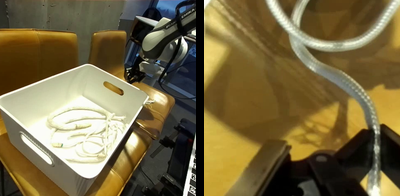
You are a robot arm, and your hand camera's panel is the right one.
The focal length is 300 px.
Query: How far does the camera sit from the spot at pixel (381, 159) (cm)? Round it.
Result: 16 cm.
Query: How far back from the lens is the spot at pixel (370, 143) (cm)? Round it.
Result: 15 cm.
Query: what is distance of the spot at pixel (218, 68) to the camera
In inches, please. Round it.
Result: 9 in.
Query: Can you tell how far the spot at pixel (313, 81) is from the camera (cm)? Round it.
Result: 22 cm.
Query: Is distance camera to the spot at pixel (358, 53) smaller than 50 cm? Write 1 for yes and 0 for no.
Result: 1
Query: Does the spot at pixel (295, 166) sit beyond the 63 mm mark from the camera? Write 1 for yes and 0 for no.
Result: 1
